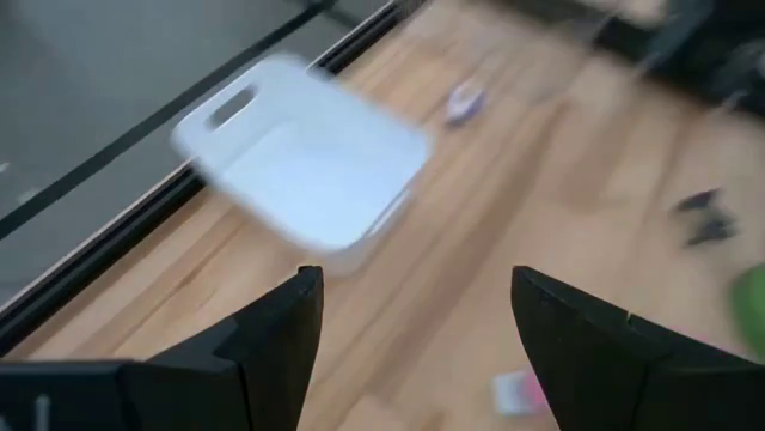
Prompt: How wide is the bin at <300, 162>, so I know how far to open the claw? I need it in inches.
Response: 5.5in

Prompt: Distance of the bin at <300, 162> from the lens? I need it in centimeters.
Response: 41.3cm

